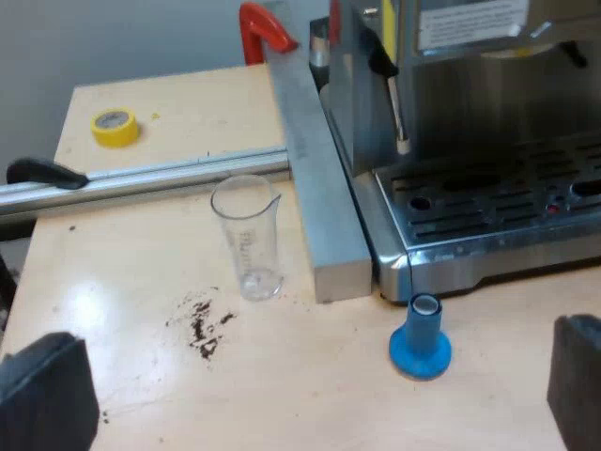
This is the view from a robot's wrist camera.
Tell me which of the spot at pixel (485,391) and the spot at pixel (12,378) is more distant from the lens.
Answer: The spot at pixel (485,391) is further away.
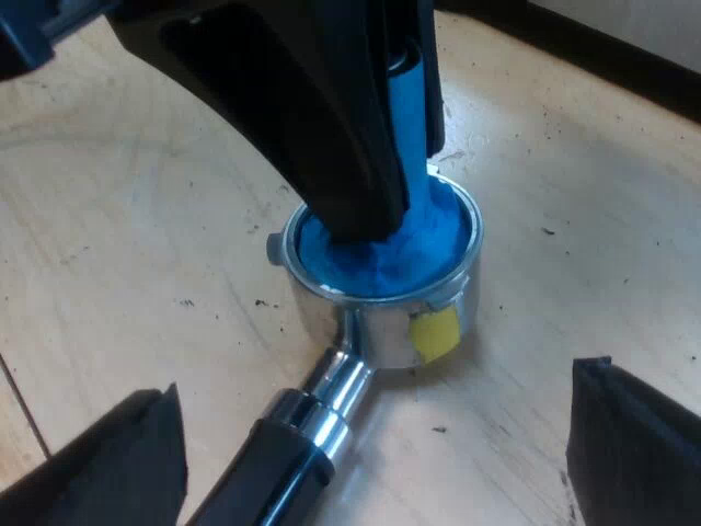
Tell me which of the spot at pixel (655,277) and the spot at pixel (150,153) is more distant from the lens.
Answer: The spot at pixel (150,153) is further away.
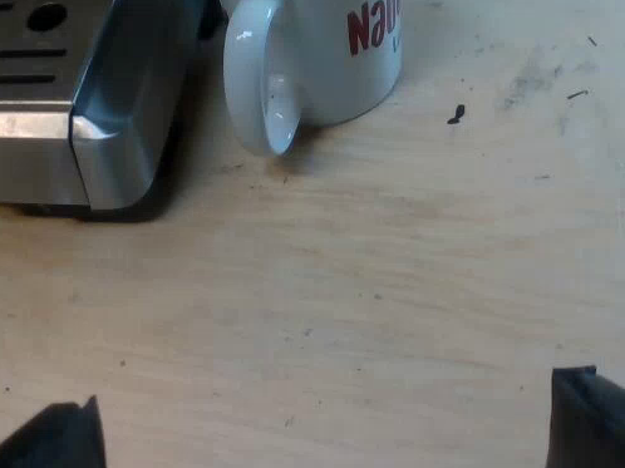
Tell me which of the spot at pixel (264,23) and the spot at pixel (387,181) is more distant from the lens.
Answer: The spot at pixel (387,181) is further away.
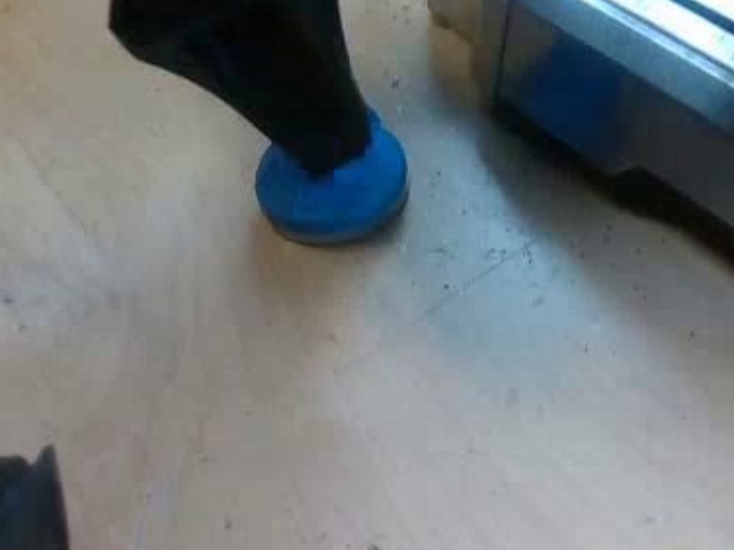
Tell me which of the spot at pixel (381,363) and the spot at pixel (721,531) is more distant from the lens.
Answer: The spot at pixel (381,363) is further away.
